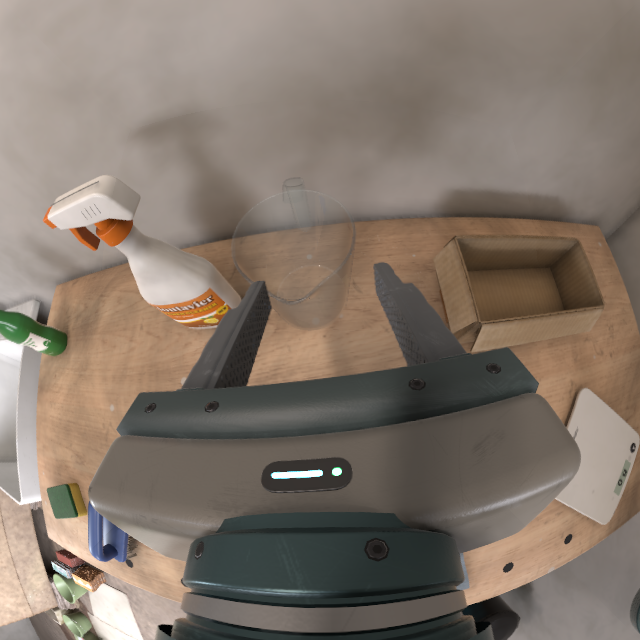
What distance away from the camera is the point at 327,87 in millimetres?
213

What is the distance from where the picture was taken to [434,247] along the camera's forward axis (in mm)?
396

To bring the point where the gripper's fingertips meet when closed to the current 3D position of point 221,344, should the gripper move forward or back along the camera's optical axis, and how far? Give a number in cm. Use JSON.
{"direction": "back", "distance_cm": 7.9}

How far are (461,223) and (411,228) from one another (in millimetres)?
92

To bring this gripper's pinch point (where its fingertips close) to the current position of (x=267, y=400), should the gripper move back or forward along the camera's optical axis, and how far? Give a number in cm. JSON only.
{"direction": "back", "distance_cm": 13.2}

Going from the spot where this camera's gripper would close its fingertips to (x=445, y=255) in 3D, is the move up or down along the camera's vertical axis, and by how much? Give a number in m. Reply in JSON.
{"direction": "up", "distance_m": 0.053}

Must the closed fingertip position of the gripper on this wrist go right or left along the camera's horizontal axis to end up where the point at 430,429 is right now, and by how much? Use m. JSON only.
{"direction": "right", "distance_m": 0.024}

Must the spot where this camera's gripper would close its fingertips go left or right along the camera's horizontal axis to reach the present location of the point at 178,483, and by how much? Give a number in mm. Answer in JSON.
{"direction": "left", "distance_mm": 33}

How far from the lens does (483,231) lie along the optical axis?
39.8 cm

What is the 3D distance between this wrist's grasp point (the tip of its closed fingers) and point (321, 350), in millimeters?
169

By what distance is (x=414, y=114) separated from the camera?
0.242 metres

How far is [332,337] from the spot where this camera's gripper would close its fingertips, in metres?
0.168

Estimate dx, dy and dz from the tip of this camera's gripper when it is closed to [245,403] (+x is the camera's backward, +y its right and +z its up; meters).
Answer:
(0.132, -0.022, -0.049)

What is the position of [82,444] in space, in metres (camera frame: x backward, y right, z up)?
(-0.344, -0.431, -0.226)

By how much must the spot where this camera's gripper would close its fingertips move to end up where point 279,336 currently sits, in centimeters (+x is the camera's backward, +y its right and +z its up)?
(-16.8, -5.5, -4.7)

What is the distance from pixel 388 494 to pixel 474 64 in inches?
13.68

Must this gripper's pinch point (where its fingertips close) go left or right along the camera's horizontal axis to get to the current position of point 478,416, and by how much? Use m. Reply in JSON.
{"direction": "right", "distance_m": 0.036}

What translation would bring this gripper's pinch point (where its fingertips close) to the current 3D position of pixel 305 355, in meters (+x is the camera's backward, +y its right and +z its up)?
(-0.156, -0.020, -0.071)

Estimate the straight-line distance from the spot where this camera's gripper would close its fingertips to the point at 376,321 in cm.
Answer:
17.9

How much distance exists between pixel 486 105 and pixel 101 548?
764mm
